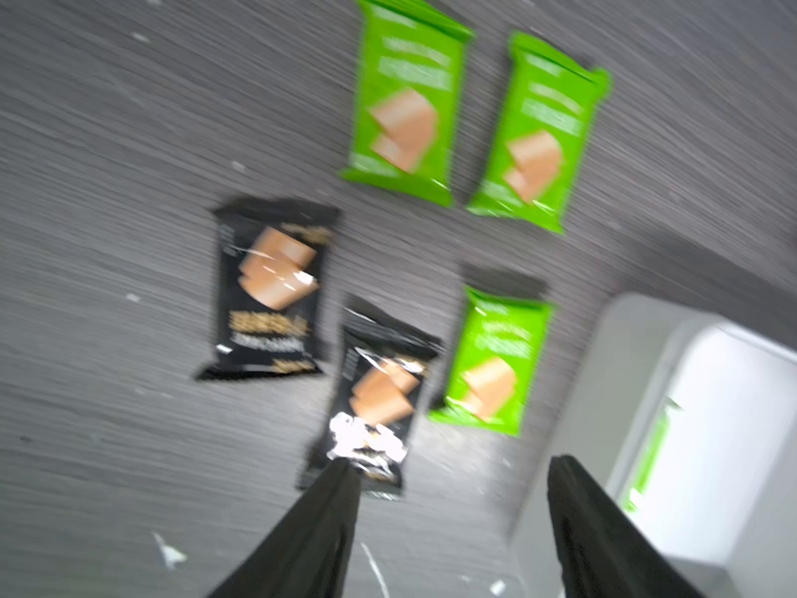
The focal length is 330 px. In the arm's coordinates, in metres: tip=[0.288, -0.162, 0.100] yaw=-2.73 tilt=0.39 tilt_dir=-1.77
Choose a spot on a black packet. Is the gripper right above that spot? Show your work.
Black packet: at (273, 233)
Going straight down, the gripper lands at: (405, 372)
Error right in the image: about -0.057 m
Error up in the image: about 0.066 m
Image right, in the arm's axes = (cos(yaw), sin(yaw)) = (cos(-2.73), sin(-2.73)) = (-0.916, -0.400)
Image up, in the arm's axes = (-sin(yaw), cos(yaw)) = (0.400, -0.916)
Move = error right * image right + error up * image up = -0.057 * (-0.916, -0.400) + 0.066 * (0.400, -0.916) = (0.079, -0.038) m
Target = tip + move = (0.288, -0.162) + (0.079, -0.038) = (0.367, -0.200) m
Length of the move = sqrt(0.079^2 + (-0.038)^2) = 0.088 m
Lined up (within 0.02 m)? 0.088 >= 0.02, so no
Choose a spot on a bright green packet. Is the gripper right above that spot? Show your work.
Bright green packet: at (505, 325)
Going straight down, the gripper lands at: (405, 372)
Error right in the image: about 0.052 m
Error up in the image: about 0.022 m
Image right, in the arm's axes = (cos(yaw), sin(yaw)) = (cos(-2.73), sin(-2.73)) = (-0.916, -0.400)
Image up, in the arm's axes = (-sin(yaw), cos(yaw)) = (0.400, -0.916)
Move = error right * image right + error up * image up = 0.052 * (-0.916, -0.400) + 0.022 * (0.400, -0.916) = (-0.039, -0.041) m
Target = tip + move = (0.288, -0.162) + (-0.039, -0.041) = (0.249, -0.203) m
Length of the move = sqrt((-0.039)^2 + (-0.041)^2) = 0.057 m
Lined up (within 0.02 m)? 0.057 >= 0.02, so no
